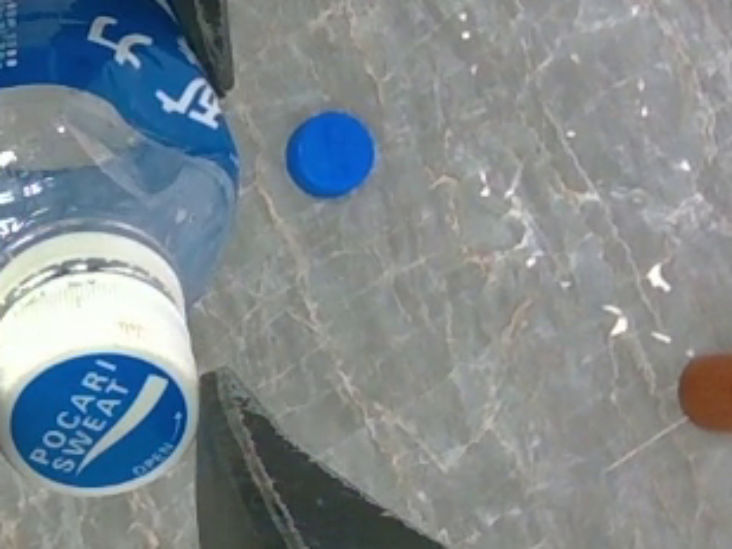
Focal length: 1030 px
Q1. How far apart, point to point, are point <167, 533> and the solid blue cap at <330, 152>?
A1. The solid blue cap at <330, 152> lies at a distance from point <167, 533> of about 14.6 centimeters.

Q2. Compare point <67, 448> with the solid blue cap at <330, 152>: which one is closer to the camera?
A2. From the camera's viewpoint, the closer of point <67, 448> and the solid blue cap at <330, 152> is point <67, 448>.

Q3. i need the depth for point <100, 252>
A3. From the lens, point <100, 252> is about 14.6 centimeters away.

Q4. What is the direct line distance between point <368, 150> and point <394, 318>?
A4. Taking depth into account, point <368, 150> and point <394, 318> are 6.2 centimeters apart.

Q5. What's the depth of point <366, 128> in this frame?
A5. From the lens, point <366, 128> is about 37.8 centimeters away.

